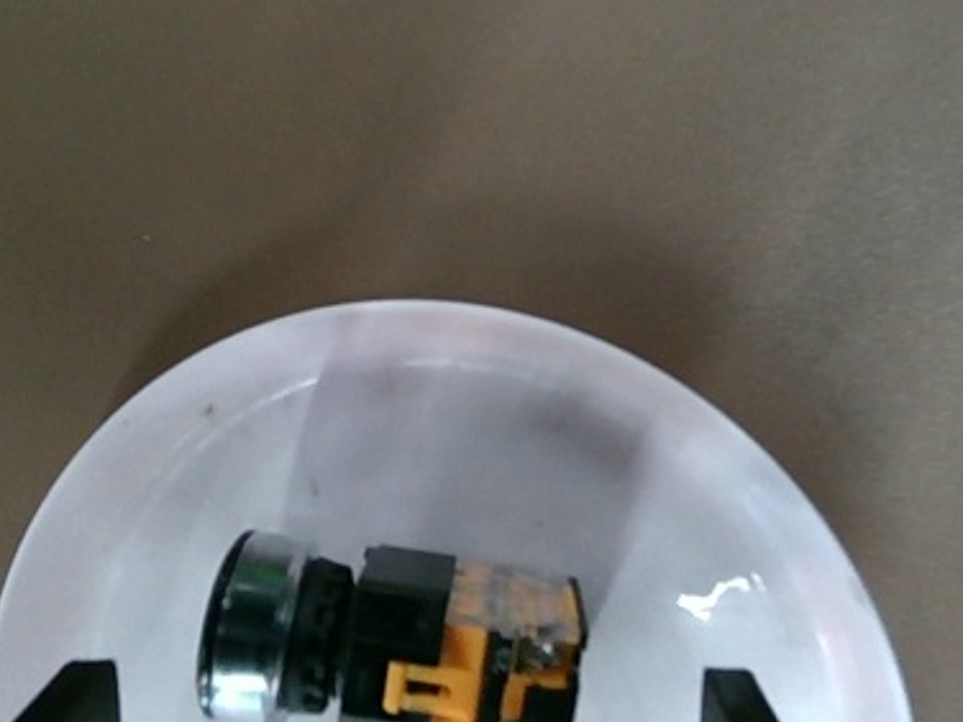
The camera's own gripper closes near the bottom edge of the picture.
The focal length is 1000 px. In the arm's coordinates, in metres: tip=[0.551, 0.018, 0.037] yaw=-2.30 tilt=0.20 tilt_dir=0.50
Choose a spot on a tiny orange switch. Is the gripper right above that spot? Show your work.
Tiny orange switch: at (428, 664)
Spot straight below the gripper: (431, 673)
Error right in the picture ~ -0.001 m
Error up in the picture ~ 0.001 m
Picture right, in the arm's axes = (cos(yaw), sin(yaw)) = (cos(-2.30), sin(-2.30)) = (-0.666, -0.746)
Picture up, in the arm's axes = (-sin(yaw), cos(yaw)) = (0.746, -0.666)
Move = error right * picture right + error up * picture up = -0.001 * (-0.666, -0.746) + 0.001 * (0.746, -0.666) = (0.001, 0.000) m
Target = tip + move = (0.551, 0.018) + (0.001, 0.000) = (0.552, 0.018) m
Distance to move = sqrt(0.001**2 + 0.000**2) = 0.001 m
Lined up (within 0.02 m)? 0.001 < 0.02, so yes
